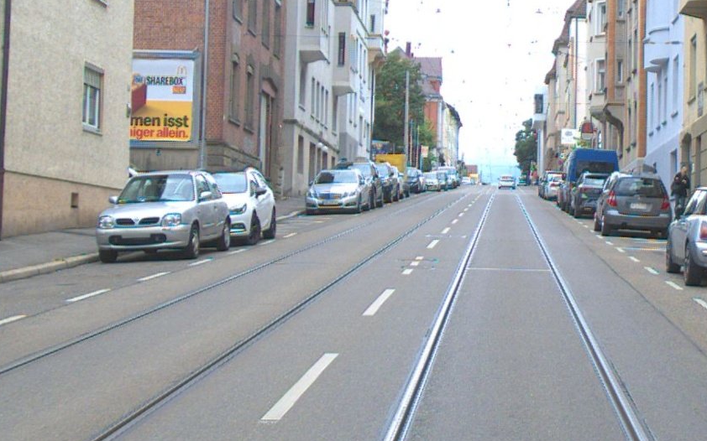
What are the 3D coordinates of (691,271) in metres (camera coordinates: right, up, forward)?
(4.82, -0.70, 19.01)

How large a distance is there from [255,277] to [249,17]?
29591 mm

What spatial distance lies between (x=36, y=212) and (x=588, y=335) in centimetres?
1622

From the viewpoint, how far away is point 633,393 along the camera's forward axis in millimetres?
9507

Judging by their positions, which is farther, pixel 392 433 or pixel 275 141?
pixel 275 141

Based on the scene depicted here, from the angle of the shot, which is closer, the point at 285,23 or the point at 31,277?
the point at 31,277

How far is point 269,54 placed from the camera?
51.7 m

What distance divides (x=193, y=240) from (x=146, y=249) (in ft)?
2.69

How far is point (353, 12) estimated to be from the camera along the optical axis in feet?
236

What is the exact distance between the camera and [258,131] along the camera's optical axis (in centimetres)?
4989

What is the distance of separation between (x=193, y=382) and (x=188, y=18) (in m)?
35.2

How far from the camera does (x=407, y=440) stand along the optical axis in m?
8.17

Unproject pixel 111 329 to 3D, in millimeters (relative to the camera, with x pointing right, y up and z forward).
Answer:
(-2254, -971, 13186)

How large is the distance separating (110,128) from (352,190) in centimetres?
1516

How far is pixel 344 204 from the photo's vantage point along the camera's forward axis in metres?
45.6

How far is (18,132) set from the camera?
25742mm

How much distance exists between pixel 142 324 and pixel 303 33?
47.1m

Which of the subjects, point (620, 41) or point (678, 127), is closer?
point (678, 127)

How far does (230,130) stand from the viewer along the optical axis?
44.9 meters

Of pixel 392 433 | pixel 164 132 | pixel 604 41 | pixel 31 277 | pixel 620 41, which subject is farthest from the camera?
pixel 604 41

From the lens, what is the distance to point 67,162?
1126 inches

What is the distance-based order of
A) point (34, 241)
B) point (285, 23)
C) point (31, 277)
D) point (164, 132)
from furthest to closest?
point (285, 23), point (164, 132), point (34, 241), point (31, 277)

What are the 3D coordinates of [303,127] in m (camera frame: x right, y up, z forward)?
(-2.20, 3.94, 61.06)
